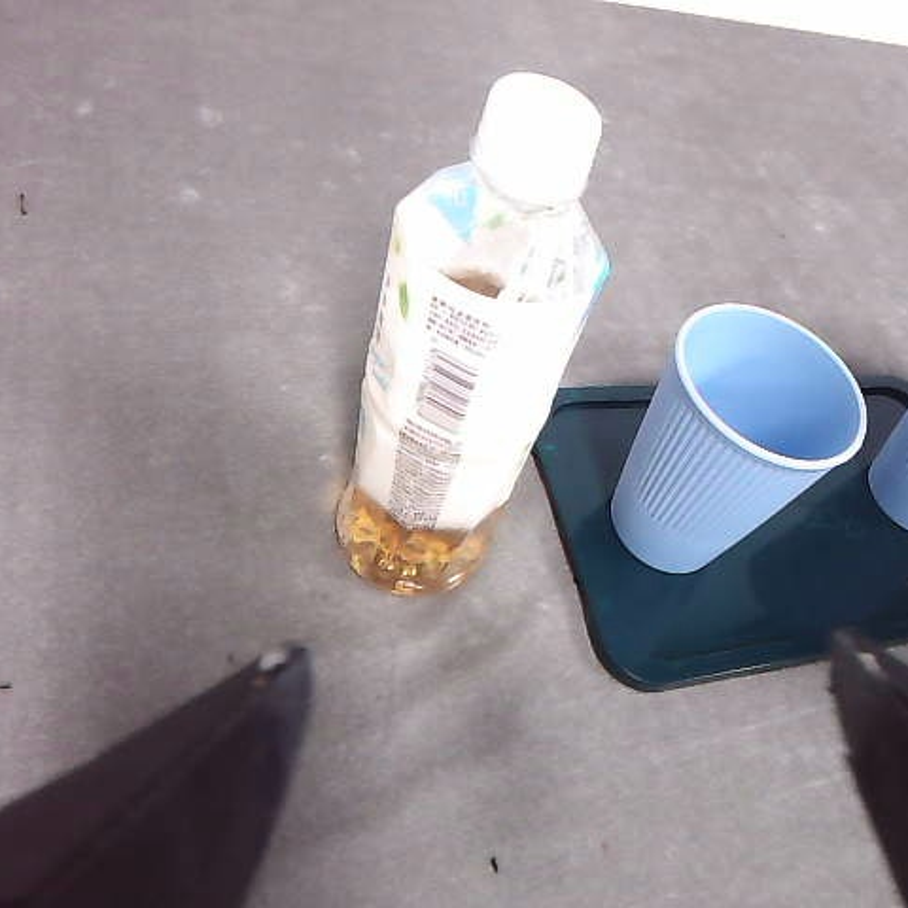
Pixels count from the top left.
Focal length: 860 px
To bring the tool in line with the amber bottle at (x=468, y=388), nudge it left.
To grasp the tray at (x=785, y=604), the jaws have to slide right.
The estimated depth of the amber bottle at (x=468, y=388) from the camera is 10.0 in.
The fingertips would come level with the tray at (x=785, y=604) after a forward move of 9.9 in.
